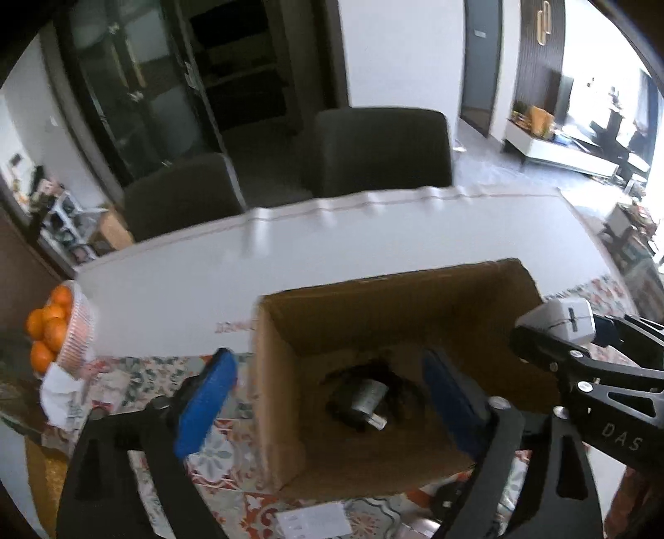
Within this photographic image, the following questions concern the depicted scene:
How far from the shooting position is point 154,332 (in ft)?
1.19

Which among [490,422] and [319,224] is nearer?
[490,422]

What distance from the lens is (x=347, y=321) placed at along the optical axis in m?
0.24

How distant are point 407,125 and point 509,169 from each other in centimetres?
203.3

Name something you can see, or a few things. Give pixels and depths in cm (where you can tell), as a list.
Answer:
- table (208,274): 41.9 cm
- cardboard box (374,299): 20.8 cm
- white card (313,520)

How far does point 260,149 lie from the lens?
7.276ft

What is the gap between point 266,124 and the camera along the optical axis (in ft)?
8.65

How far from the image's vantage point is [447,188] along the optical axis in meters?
0.48

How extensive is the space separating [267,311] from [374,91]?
48.02 inches

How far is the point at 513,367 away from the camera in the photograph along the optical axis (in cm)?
19.9

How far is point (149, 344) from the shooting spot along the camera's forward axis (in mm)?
350

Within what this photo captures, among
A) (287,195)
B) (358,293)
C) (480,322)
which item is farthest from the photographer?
(287,195)

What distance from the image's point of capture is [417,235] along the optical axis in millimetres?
414

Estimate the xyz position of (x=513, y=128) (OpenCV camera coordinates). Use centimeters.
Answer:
(171.4, -143.1, 158.8)

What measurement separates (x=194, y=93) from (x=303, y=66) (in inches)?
22.75

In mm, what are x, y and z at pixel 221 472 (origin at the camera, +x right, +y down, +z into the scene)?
(-136, 241, 236)

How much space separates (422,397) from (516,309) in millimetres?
145

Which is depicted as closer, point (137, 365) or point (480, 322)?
point (480, 322)
